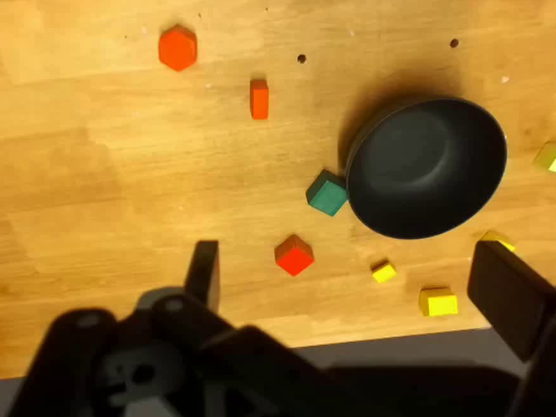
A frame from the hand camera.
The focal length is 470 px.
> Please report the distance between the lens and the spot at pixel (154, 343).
The camera is 10.8 centimetres from the spot at pixel (154, 343).
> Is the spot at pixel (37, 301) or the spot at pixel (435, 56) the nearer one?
The spot at pixel (435, 56), by the look of it.
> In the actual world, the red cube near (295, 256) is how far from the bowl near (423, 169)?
About 19.0 centimetres.
